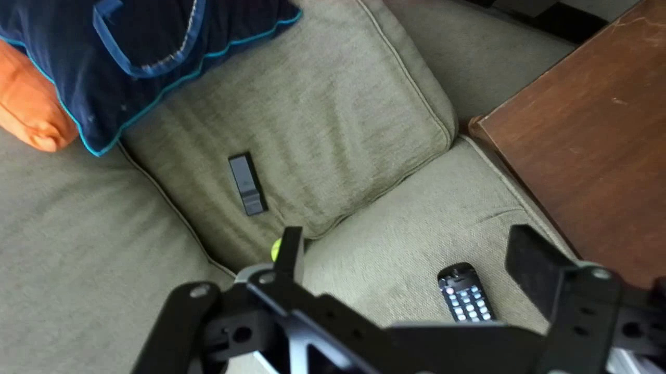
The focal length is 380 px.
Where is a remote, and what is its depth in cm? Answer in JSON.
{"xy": [465, 296], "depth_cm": 46.6}
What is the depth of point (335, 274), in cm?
61.8
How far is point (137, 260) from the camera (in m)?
0.654
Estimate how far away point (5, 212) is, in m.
0.568
